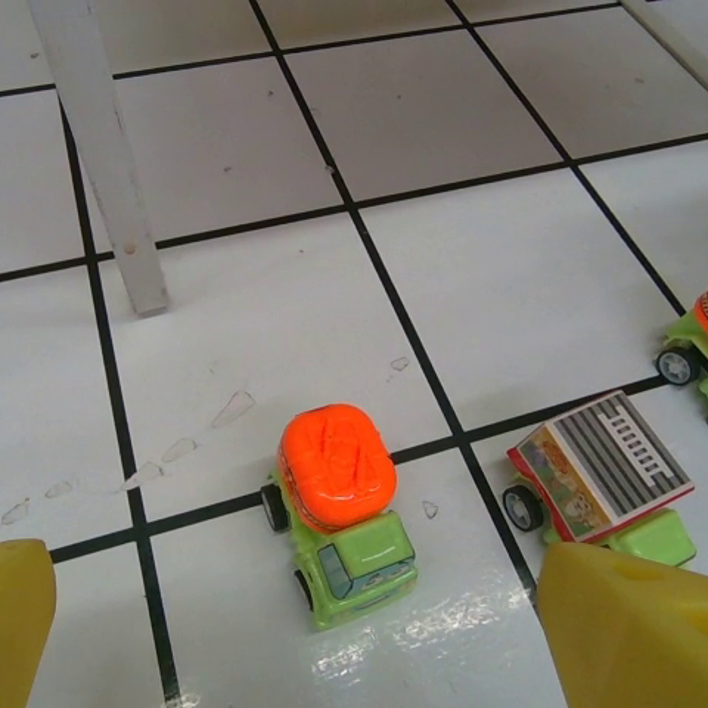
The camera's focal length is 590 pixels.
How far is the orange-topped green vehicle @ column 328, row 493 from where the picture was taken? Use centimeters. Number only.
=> 13.7
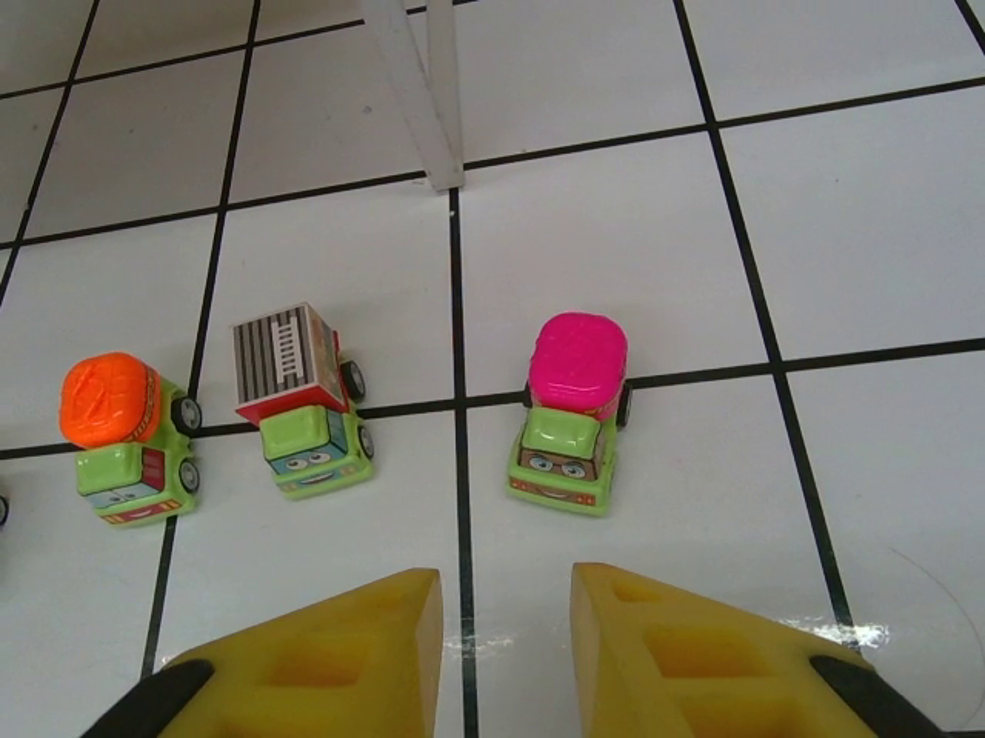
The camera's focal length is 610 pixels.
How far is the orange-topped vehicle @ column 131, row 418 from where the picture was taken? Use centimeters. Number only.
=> 18.3
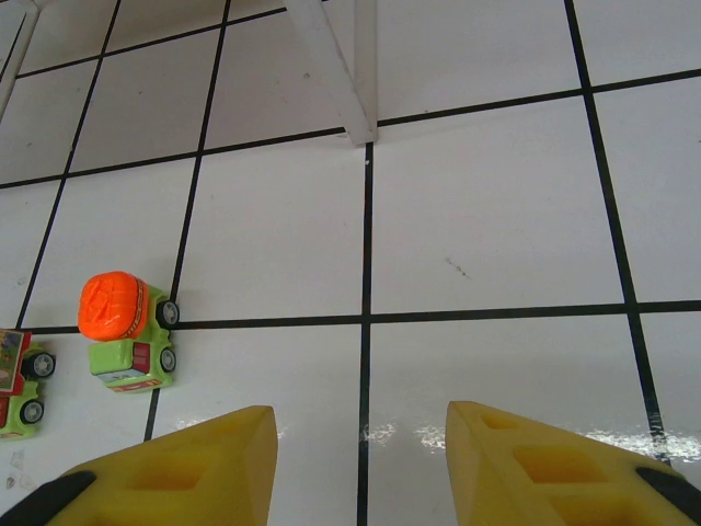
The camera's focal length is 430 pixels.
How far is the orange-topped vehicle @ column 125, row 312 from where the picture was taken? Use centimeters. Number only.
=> 18.0
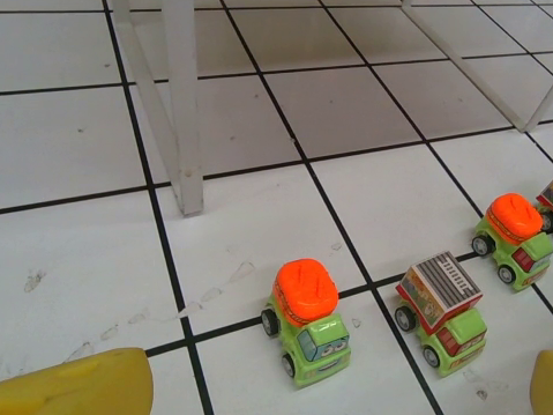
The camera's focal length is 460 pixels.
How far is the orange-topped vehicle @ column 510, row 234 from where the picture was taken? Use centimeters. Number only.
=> 26.5
